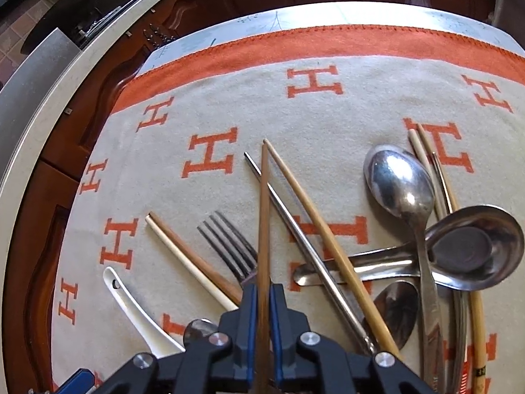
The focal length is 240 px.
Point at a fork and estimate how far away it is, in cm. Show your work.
Position in the image: (229, 243)
Edge pixels: (217, 255), (242, 235)
Apparent span = sqrt((242 - 217)^2 + (255 - 235)^2) = 32 px
Physical span ≈ 2.1 cm
Depth = focal length * physical span / apparent span = 240 * 2.1 / 32 = 15.8 cm
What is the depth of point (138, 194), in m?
0.199
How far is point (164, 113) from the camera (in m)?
0.228
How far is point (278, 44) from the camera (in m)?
0.213
